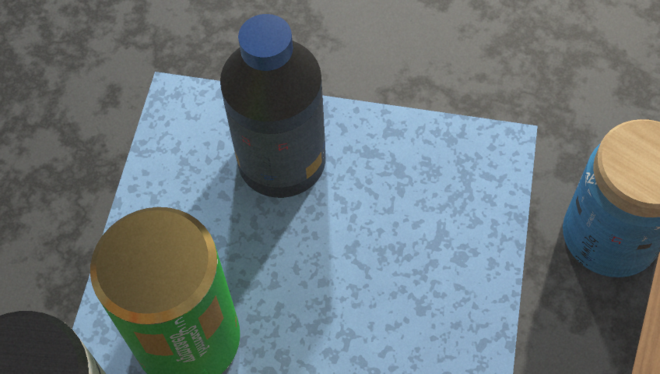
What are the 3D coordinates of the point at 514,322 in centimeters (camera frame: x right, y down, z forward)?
(11.5, 8.5, 60.9)

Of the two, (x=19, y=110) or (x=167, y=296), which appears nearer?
(x=167, y=296)

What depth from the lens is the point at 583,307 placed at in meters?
0.613

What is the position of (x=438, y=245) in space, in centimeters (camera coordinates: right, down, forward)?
(7.1, 3.8, 63.5)

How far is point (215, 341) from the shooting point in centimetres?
54.9

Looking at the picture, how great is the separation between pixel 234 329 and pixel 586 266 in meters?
0.226

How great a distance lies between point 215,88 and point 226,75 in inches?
4.86

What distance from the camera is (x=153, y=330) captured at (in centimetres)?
49.8

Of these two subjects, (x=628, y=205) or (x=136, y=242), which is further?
(x=628, y=205)

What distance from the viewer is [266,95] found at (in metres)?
0.560

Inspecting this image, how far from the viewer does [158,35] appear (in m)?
0.721

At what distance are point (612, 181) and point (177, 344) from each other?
0.839 ft

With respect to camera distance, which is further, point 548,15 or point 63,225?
point 548,15

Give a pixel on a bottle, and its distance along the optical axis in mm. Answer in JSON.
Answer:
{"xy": [275, 109], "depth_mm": 565}

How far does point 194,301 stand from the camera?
1.618ft

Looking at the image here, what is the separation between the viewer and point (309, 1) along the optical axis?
2.402ft

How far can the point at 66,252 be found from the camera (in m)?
0.640

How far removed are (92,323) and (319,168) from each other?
0.178 metres
